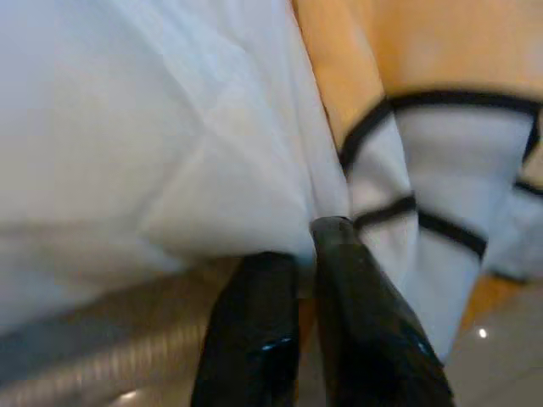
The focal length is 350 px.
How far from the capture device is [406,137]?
3.87 inches

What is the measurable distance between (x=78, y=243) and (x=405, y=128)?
0.09 m

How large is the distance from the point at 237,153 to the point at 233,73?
20 millimetres

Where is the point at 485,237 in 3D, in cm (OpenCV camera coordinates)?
(6.3, 1.0, 10.0)

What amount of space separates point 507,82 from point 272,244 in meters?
0.08

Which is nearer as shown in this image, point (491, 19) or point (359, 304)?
point (359, 304)

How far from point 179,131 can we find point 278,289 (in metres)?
0.04

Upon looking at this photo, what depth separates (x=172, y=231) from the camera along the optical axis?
63mm

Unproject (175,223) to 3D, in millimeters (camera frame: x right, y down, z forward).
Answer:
(-18, 4, 63)

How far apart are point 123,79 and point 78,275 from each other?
0.130ft

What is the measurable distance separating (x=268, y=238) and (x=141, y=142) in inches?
1.21

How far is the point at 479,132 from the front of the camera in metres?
0.09

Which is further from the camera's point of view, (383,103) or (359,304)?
(383,103)

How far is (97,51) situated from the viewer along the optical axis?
2.43 inches

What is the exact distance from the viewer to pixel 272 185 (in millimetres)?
72

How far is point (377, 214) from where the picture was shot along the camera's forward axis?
0.10 meters

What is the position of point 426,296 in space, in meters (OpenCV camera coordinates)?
(0.045, 0.027, 0.098)

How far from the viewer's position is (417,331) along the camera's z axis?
0.06 metres

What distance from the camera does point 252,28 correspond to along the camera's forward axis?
8.3cm

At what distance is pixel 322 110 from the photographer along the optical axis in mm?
94
